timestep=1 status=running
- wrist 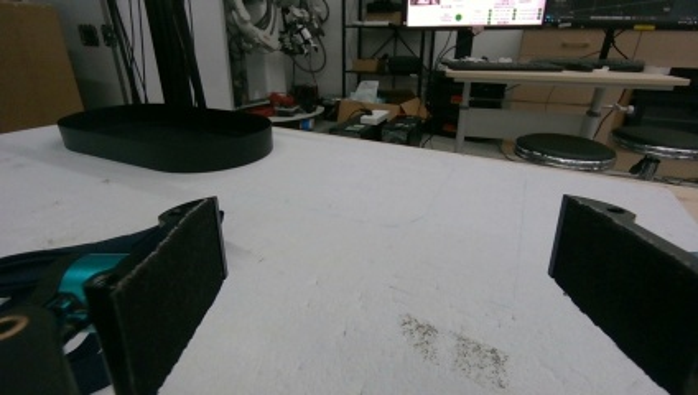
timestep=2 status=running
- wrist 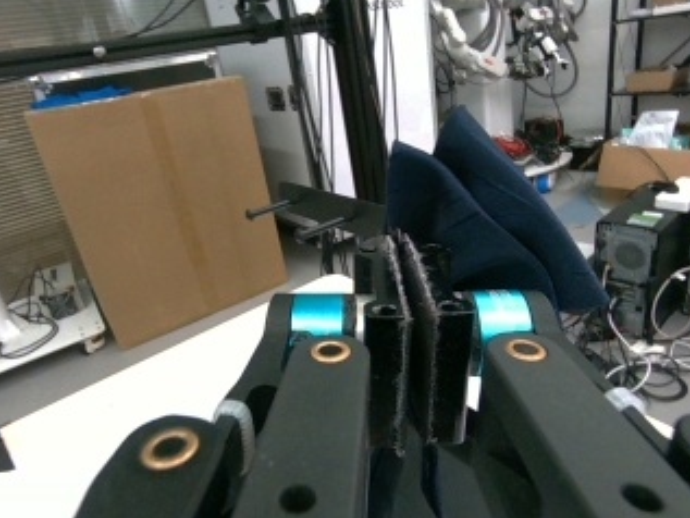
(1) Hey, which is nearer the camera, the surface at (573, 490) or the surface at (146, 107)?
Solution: The surface at (573, 490)
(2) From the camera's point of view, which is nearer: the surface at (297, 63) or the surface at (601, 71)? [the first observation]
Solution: The surface at (601, 71)
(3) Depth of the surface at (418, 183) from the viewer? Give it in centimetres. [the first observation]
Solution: 35 centimeters
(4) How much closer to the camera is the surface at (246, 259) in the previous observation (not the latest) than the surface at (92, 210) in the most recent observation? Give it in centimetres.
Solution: 141 centimeters
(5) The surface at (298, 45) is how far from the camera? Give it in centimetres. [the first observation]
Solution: 311 centimeters
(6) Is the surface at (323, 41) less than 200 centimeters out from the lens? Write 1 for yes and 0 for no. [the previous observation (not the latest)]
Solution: 0
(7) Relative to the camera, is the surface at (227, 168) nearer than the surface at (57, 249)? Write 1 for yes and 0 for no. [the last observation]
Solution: 1
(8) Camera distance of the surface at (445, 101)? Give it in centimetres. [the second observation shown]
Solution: 308 centimeters
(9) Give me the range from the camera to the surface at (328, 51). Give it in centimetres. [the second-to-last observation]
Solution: 355 centimeters
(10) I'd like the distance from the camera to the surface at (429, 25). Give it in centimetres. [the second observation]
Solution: 245 centimeters
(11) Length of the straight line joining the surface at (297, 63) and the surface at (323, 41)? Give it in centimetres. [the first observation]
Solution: 37 centimeters
